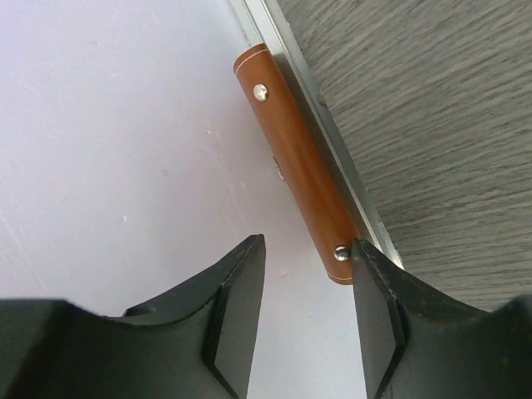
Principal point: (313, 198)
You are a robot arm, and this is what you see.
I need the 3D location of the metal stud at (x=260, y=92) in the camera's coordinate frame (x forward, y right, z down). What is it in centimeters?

(13.8, -2.0, -4.0)

